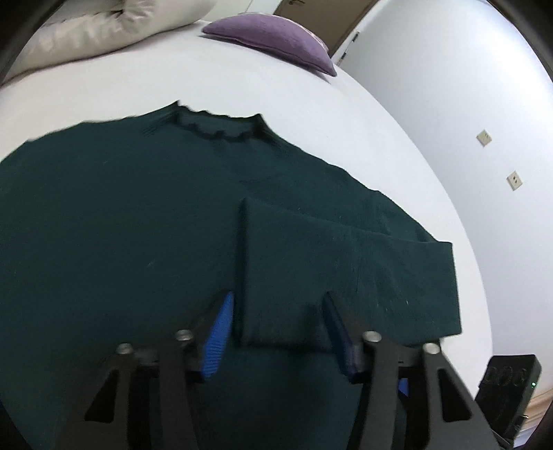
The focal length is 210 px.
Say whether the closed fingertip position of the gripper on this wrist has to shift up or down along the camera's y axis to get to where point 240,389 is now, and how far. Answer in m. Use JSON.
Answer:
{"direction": "down", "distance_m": 0.051}

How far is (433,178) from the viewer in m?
0.488

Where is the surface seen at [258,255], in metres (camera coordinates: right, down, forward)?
(-0.012, 0.010, 0.135)

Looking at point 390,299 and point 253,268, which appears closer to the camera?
point 253,268

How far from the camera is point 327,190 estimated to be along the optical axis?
0.198 meters

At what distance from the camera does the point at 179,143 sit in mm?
146

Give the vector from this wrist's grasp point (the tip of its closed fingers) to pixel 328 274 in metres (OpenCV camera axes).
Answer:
(0.039, -0.008, 0.023)

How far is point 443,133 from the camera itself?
0.966 m

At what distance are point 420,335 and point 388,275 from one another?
0.264ft

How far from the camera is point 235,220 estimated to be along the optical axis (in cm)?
14.0

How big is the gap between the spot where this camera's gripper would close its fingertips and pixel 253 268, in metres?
0.022

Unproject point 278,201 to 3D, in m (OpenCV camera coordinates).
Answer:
(0.002, -0.029, 0.162)

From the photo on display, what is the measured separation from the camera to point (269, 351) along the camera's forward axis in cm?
11.3

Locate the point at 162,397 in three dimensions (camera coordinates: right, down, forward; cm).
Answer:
(-3.4, 4.8, 4.4)

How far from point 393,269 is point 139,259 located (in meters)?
0.218

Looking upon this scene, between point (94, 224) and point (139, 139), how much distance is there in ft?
0.270

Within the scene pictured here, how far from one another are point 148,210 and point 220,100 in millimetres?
184

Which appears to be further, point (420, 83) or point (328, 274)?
point (420, 83)

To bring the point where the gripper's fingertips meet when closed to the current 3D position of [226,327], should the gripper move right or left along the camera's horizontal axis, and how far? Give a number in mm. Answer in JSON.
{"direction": "left", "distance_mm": 26}

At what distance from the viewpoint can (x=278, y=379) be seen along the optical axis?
4.21 inches

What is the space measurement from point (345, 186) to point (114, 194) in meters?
0.212

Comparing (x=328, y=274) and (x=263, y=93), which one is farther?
(x=263, y=93)

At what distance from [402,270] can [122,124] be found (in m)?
0.310

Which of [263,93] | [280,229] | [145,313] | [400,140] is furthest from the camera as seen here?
[400,140]

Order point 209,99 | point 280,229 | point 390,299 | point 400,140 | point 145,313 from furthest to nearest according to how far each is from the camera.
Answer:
point 400,140, point 209,99, point 390,299, point 280,229, point 145,313

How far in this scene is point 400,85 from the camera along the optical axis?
1210 millimetres

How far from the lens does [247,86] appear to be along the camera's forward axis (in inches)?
10.30
